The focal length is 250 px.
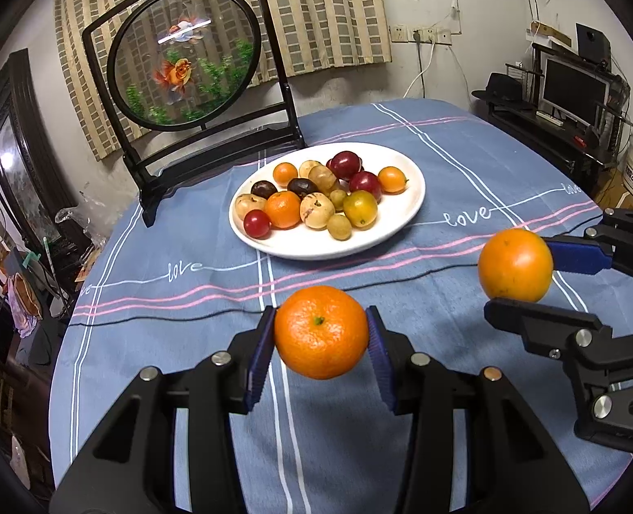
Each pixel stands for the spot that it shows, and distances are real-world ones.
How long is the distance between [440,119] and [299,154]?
32.7 centimetres

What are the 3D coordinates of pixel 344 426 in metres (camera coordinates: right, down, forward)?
(0.020, 0.125, 0.153)

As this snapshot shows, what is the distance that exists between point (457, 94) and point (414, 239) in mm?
1231

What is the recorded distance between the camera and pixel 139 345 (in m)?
0.224

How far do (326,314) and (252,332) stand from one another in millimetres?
31

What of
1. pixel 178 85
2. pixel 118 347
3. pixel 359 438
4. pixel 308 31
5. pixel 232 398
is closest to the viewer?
pixel 232 398

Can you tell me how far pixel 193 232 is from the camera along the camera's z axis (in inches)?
13.69

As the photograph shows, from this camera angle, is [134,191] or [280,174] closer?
[280,174]

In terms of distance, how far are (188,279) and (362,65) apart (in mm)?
1087

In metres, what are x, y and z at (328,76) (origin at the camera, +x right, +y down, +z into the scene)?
(0.049, -0.772, 0.873)

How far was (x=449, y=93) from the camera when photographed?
0.939 m

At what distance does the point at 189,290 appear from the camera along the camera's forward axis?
0.266 m

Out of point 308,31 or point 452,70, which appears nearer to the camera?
point 308,31

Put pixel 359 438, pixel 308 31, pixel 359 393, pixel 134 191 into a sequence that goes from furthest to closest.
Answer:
pixel 134 191 → pixel 308 31 → pixel 359 393 → pixel 359 438

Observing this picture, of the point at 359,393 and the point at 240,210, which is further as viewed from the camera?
the point at 240,210

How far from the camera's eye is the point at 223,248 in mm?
312

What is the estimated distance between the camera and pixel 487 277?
0.088 m

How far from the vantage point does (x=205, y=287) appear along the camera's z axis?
0.261 metres

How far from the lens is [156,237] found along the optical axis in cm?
36.5

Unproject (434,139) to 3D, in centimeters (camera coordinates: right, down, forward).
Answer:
(21.3, -21.0, 38.2)

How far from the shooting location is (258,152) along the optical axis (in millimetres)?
506

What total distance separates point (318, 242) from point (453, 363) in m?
0.184

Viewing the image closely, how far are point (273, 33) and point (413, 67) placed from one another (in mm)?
899
